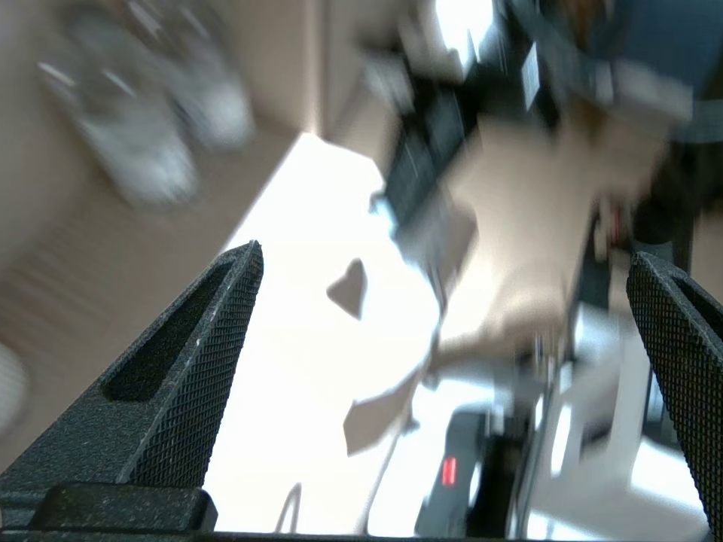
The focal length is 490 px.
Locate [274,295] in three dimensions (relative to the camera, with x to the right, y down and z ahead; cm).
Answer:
(-7.6, 2.2, 43.9)

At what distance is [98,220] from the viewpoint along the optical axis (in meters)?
0.461

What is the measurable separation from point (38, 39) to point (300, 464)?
1.245ft

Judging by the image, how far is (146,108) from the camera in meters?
0.388

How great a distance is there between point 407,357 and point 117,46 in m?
0.342

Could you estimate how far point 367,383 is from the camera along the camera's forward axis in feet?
1.339

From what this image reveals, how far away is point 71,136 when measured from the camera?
449 millimetres

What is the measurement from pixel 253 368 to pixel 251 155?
0.222 m

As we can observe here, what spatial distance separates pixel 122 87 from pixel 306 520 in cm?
35.7

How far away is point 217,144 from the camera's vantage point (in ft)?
1.648

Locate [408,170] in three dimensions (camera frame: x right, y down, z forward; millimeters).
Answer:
(25, -53, 255)

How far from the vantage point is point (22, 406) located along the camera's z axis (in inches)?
14.91

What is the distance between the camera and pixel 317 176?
497 mm

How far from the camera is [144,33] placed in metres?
0.417

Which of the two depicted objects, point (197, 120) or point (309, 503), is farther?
point (197, 120)

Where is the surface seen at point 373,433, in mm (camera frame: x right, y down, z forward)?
(11, 133, 392)

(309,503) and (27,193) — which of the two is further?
(27,193)

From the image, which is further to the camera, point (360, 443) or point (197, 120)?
point (197, 120)

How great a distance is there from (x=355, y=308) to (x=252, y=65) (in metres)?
0.253

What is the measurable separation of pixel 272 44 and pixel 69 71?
161mm

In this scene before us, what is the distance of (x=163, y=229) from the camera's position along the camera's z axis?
1.515ft
